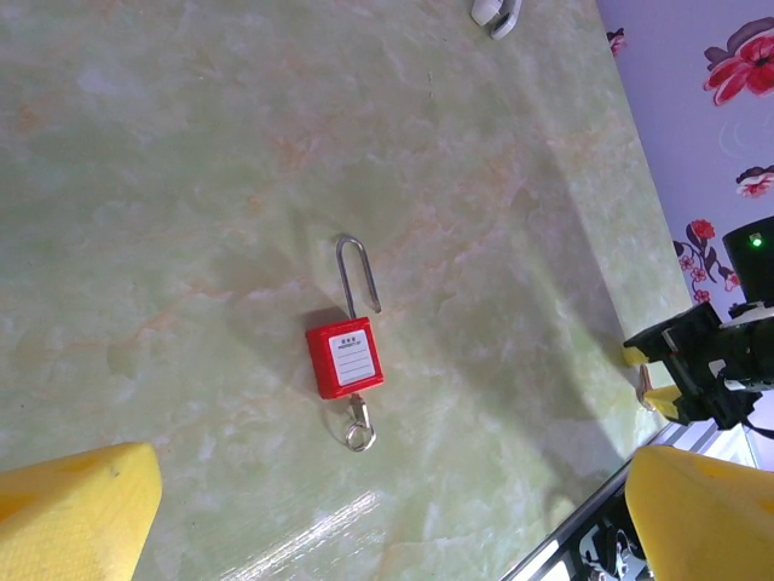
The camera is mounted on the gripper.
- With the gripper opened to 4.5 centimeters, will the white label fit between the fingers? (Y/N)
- Y
